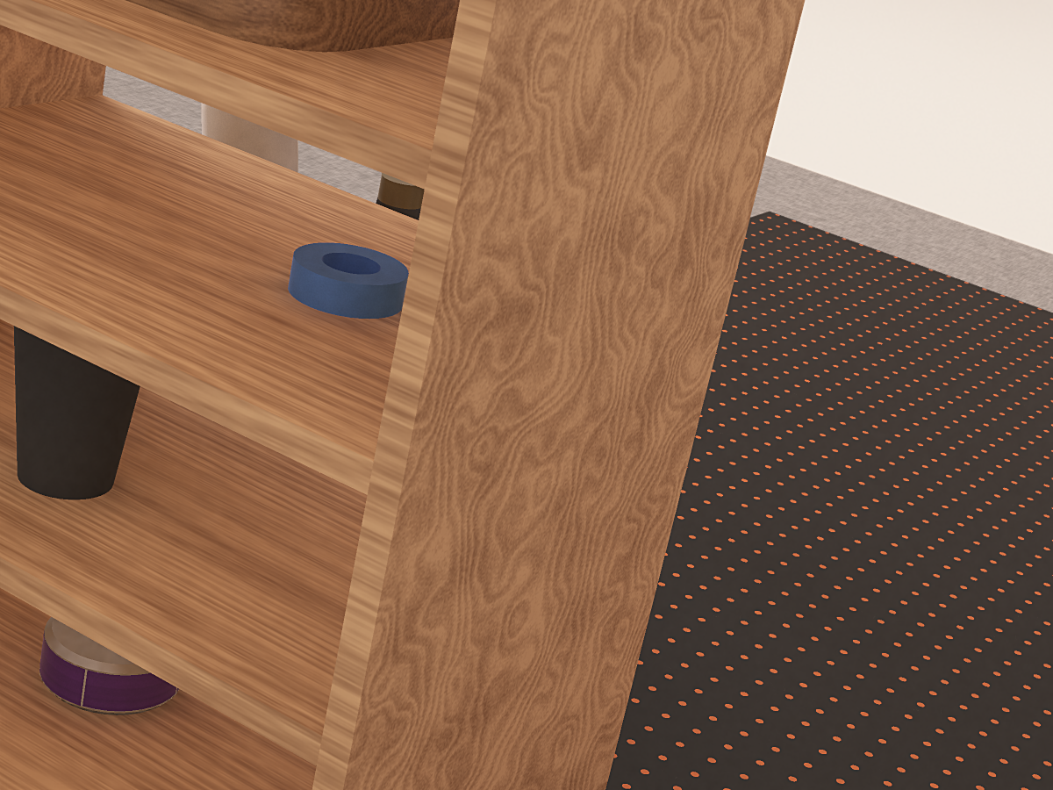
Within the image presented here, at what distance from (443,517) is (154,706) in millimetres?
345

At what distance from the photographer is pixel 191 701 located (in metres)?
1.199

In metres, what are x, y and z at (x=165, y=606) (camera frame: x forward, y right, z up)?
(1.011, -0.185, -0.108)

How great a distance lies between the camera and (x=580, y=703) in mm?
1144

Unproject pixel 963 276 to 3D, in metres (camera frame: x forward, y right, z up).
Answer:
(5.010, 1.107, 0.301)

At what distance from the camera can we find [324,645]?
100.6 cm

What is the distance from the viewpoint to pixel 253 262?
1.083m

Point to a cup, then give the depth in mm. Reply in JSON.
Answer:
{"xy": [68, 420], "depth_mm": 1071}

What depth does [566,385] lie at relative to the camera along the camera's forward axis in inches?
38.32

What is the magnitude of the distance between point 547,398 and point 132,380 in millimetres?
199

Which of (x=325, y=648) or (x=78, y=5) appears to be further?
(x=325, y=648)

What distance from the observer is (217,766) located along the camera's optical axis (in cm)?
114.2

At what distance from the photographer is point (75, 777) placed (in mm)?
1105

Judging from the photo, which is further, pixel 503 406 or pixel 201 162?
pixel 201 162

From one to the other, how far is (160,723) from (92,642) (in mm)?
63

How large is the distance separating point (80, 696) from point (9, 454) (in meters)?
0.150

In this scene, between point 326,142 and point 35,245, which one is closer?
point 326,142

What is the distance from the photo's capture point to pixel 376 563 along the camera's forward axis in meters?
0.888
